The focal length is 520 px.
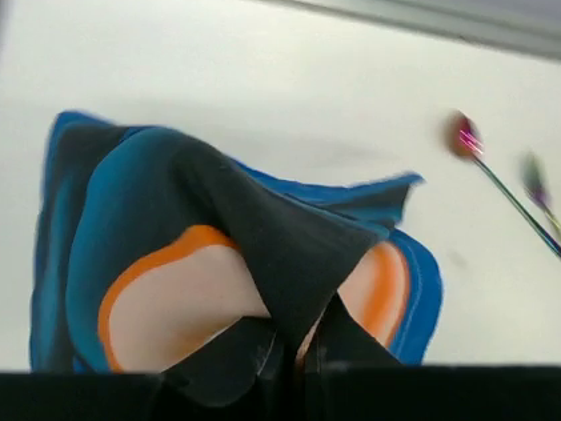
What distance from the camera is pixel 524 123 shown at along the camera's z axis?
599mm

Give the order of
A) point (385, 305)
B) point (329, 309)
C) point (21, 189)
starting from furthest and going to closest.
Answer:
point (21, 189) → point (385, 305) → point (329, 309)

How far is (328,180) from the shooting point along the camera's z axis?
0.551 meters

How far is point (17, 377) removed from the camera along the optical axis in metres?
0.035

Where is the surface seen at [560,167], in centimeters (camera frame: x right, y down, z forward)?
(33.3, -5.2, 59.2)

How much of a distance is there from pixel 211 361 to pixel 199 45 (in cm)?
52.8

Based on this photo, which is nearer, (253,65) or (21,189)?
(21,189)

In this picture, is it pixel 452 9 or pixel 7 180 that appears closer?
pixel 7 180

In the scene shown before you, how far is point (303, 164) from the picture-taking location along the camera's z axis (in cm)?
55.1

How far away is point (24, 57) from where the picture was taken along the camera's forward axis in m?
0.539

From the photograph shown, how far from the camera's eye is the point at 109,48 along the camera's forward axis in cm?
55.3

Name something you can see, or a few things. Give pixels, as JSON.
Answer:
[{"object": "cloth", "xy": [119, 228]}]

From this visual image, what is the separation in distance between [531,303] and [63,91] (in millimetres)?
538

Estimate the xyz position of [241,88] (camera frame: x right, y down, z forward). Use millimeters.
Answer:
(-40, -129, 562)

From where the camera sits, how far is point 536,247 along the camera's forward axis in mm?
565

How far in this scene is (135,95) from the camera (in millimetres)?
545

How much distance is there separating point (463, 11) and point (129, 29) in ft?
1.273
